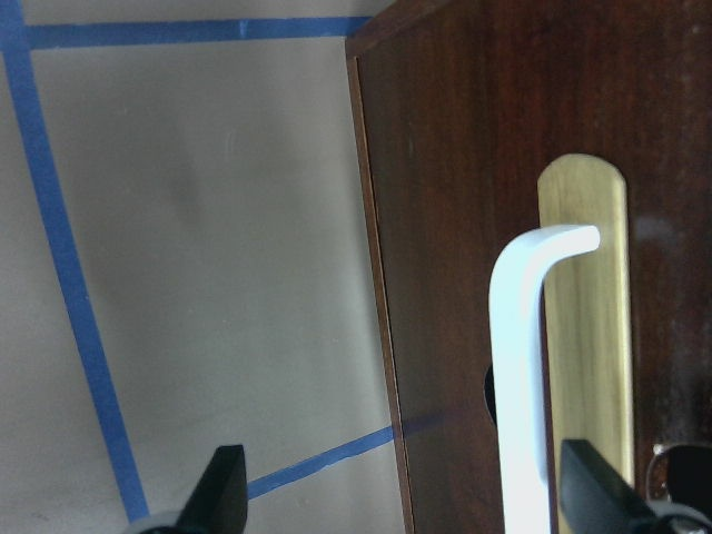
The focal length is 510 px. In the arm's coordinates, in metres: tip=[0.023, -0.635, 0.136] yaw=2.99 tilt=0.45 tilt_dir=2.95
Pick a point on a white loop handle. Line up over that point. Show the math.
White loop handle: pixel (522, 378)
Where the gripper would land: (272, 345)
Offset right in the image ≈ 0.029 m
Offset up in the image ≈ 0.026 m (as if seen from straight overhead; perspective puts the point's pixel below the landing spot)
Image right, in the arm's axes = (cos(yaw), sin(yaw)) = (cos(2.99), sin(2.99)) = (-0.989, 0.151)
Image up, in the arm's axes = (-sin(yaw), cos(yaw)) = (-0.151, -0.989)
Move = offset right × image right + offset up × image up = 0.029 × (-0.989, 0.151) + 0.026 × (-0.151, -0.989) = (-0.033, -0.021) m
New position = tip + move = (0.023, -0.635) + (-0.033, -0.021) = (-0.010, -0.656) m
Length of the move = √((-0.033)² + (-0.021)²) = 0.039 m
Lined up already (within 0.02 m)? 0.039 ≥ 0.02, so no
